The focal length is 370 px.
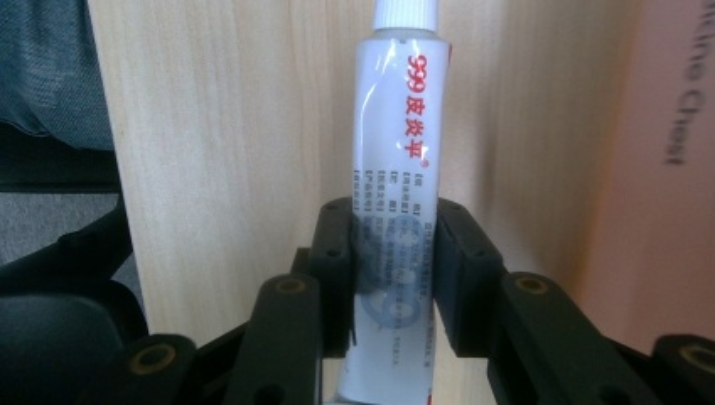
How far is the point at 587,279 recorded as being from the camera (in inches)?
5.61

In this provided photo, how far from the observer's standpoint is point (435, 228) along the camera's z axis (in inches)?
3.59

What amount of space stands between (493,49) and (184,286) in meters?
0.15

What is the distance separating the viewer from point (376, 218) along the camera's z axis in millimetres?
85

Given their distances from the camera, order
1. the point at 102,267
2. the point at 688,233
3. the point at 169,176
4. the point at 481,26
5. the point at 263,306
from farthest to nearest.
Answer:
the point at 102,267
the point at 169,176
the point at 481,26
the point at 688,233
the point at 263,306

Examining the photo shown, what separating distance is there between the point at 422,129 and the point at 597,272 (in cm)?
10.3

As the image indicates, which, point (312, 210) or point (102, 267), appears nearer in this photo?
point (312, 210)

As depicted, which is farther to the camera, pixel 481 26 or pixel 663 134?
pixel 481 26

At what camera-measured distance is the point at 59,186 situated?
0.977 feet

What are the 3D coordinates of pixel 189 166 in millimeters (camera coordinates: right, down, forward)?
(-65, -15, 142)

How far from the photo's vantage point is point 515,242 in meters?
0.14

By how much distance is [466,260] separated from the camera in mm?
74

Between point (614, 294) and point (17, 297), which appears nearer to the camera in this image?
point (614, 294)

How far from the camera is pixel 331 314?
7.5 cm

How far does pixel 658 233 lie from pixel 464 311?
2.84 inches

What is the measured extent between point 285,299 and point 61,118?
0.690 feet

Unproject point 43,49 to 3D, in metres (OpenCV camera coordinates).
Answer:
(-0.157, -0.077, 0.182)

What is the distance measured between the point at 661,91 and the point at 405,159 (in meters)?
0.08

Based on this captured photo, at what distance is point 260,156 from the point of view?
0.457 feet

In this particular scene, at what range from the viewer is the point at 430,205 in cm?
8.6

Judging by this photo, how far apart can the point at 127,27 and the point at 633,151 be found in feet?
0.58

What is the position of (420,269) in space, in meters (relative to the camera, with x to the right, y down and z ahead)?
(0.015, 0.016, 0.088)

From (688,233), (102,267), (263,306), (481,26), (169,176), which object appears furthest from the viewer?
(102,267)
